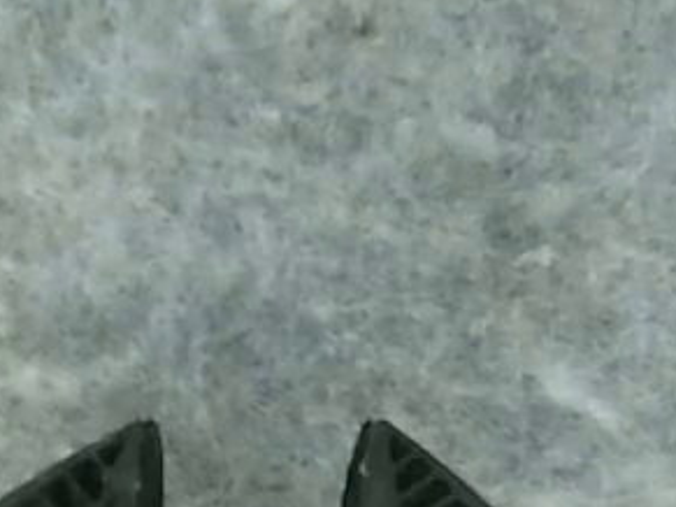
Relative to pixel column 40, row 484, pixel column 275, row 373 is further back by 2.7 centimeters.
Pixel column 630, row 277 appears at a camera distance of 14.8 centimeters.
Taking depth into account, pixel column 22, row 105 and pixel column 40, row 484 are 4.6 centimeters apart.
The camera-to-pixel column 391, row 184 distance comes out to 13.8 centimeters.
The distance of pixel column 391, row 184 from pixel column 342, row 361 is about 2.4 centimeters.
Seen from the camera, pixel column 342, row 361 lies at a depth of 13.7 centimeters.
